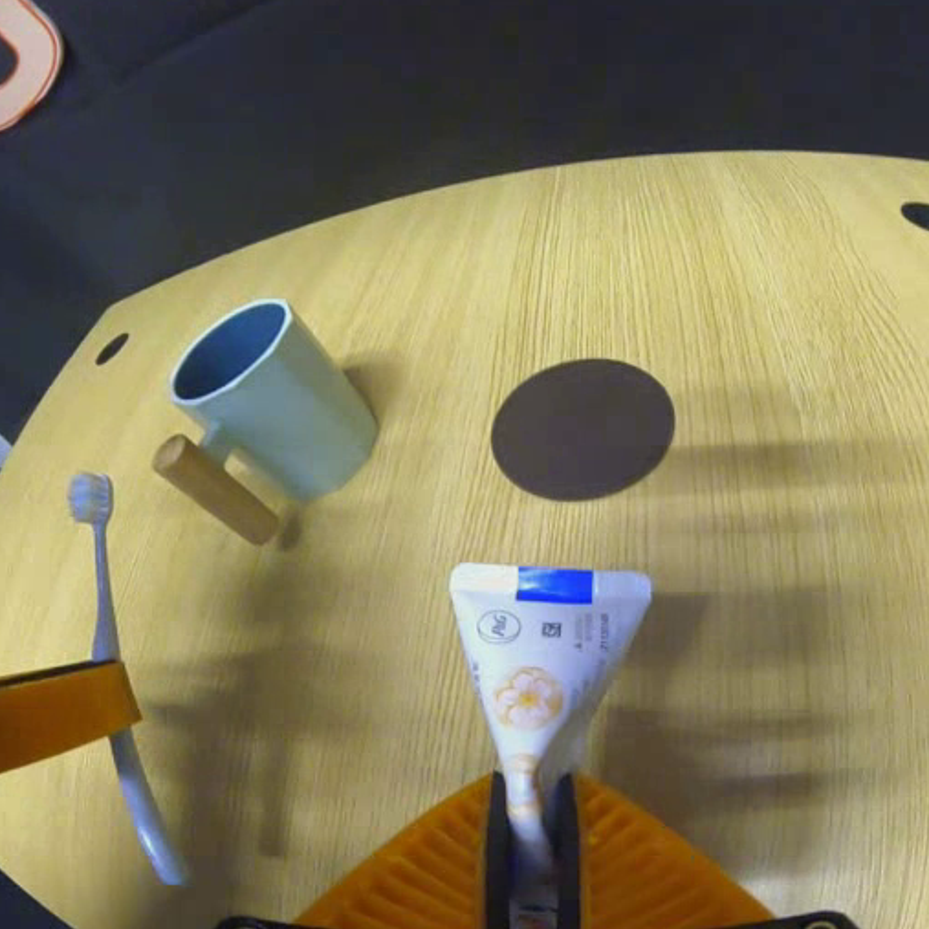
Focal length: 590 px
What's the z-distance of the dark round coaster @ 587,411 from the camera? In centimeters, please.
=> About 26.8cm.
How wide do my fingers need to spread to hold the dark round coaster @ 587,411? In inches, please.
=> About 3.3in.
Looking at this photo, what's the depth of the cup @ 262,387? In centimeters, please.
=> About 22.4cm.
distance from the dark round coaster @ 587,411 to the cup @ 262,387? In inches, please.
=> About 5.8in.
